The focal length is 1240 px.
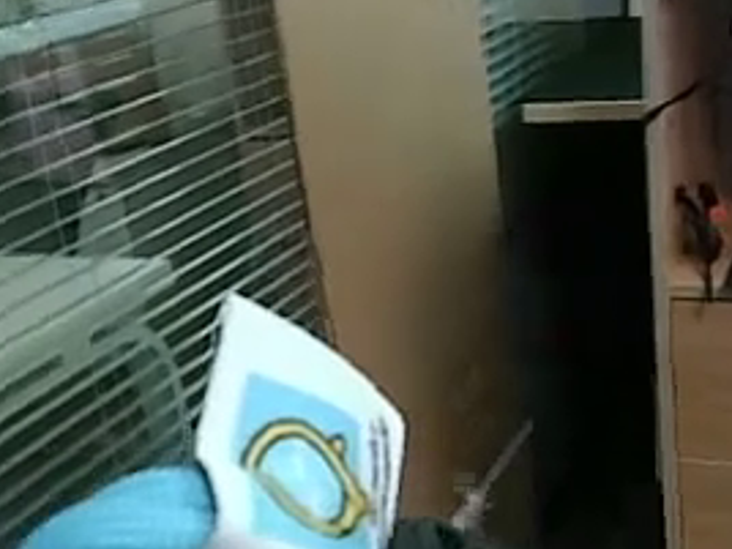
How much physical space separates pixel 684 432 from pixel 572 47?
66.8 cm

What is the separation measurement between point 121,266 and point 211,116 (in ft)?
0.563

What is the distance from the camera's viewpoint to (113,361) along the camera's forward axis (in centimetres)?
103.5

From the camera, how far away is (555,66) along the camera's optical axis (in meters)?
1.726

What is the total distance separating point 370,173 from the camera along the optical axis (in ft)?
4.156

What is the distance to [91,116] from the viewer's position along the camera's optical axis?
1.010 m

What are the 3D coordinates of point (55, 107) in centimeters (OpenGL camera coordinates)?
(-24.2, 13.0, -98.0)

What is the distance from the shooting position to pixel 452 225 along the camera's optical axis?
1.423 meters

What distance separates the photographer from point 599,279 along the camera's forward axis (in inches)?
69.70

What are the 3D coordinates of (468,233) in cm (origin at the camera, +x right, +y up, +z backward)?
(12.1, 4.8, -145.9)

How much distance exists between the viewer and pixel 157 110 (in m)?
1.064

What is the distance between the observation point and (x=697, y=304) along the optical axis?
125.9cm

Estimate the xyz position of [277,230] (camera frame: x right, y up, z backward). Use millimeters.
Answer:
(-86, 42, -1200)

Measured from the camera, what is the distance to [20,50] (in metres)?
0.937
